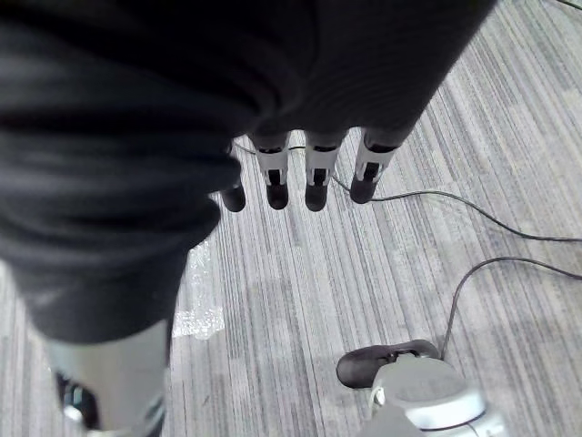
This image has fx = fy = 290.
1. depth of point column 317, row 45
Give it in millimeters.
67 millimeters, roughly.
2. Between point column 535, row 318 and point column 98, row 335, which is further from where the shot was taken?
Point column 535, row 318, it's more distant.
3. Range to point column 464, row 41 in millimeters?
About 71 millimeters.
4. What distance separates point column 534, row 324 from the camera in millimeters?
Somewhere near 561 millimeters.
